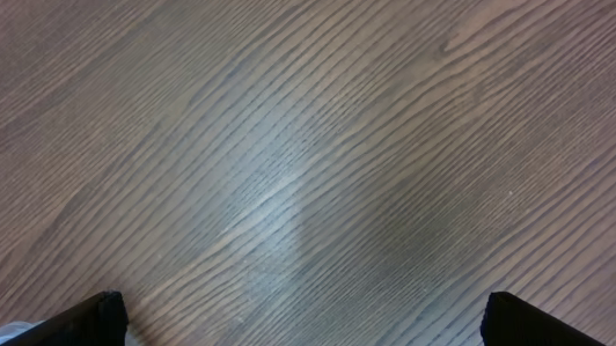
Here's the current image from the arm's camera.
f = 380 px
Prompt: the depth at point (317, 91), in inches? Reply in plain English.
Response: Point (317, 91) sits 13.8 in from the camera.

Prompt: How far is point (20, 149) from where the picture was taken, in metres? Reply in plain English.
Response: In this image, the depth of point (20, 149) is roughly 0.359 m.

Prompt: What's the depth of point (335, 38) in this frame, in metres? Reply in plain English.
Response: Seen from the camera, point (335, 38) lies at a depth of 0.352 m.

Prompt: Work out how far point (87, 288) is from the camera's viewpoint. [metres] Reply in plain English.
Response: Point (87, 288) is at a depth of 0.350 m.

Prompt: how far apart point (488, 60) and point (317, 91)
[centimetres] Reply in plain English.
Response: The straight-line distance between point (488, 60) and point (317, 91) is 15.8 cm.

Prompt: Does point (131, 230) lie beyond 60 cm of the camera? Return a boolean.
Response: False

